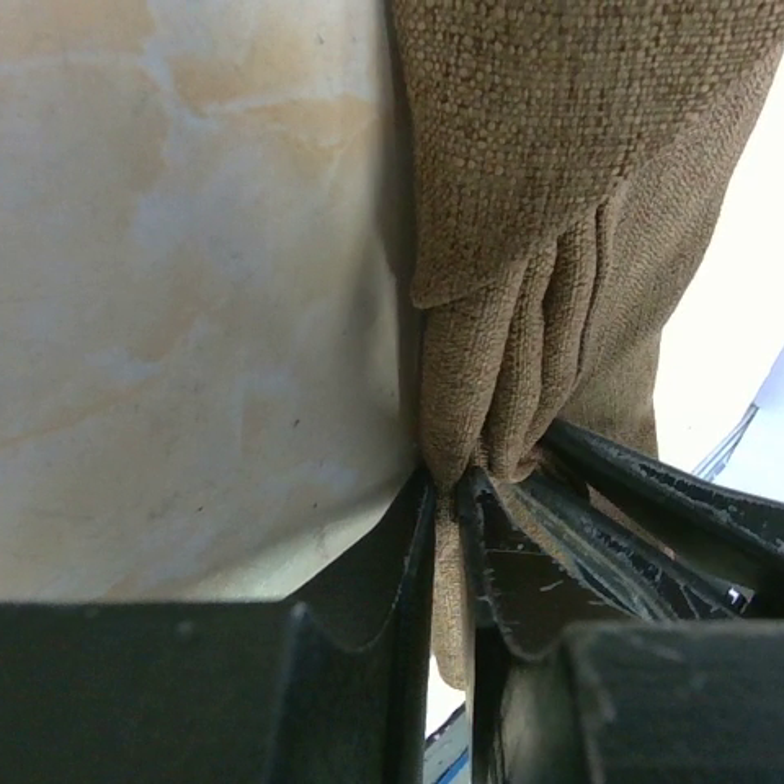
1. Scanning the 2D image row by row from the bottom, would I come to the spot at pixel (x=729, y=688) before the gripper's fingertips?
yes
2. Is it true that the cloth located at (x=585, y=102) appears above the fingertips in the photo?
yes
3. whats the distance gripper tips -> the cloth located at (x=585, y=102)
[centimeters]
8.5 centimeters
